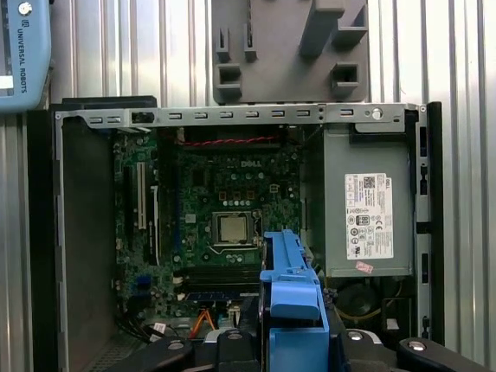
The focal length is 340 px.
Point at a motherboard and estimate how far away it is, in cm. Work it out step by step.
Location: (196, 203)
Edge pixels: (116, 225), (299, 222)
Span in pixels = sqrt((299 - 116)^2 + (225 - 222)^2) = 183 px
Actual span: about 24.1 cm
Depth = focal length * actual span / span in pixels = 340 * 24.1 / 183 = 44.8 cm
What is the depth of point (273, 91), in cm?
45.7
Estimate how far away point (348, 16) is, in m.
0.46
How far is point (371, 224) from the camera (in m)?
0.31
